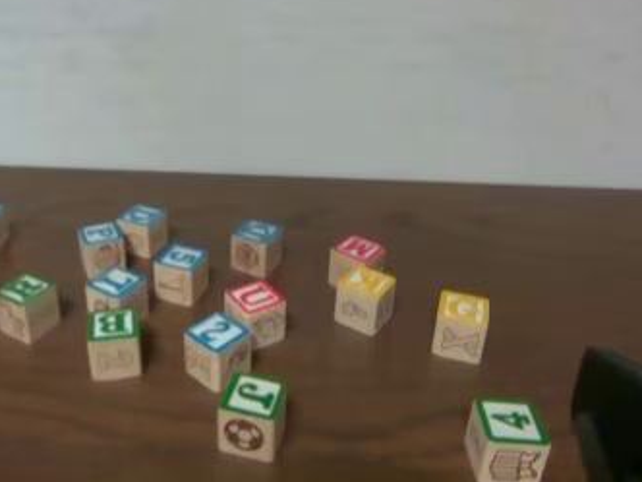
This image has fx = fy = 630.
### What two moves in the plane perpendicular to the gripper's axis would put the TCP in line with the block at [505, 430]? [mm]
132 millimetres right, 163 millimetres down

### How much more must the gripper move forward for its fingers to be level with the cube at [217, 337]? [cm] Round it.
~23 centimetres

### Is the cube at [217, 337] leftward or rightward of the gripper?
left

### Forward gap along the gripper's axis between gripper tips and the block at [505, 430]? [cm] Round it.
~16 centimetres

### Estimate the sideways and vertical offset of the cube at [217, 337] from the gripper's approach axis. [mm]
12 millimetres left, 161 millimetres down

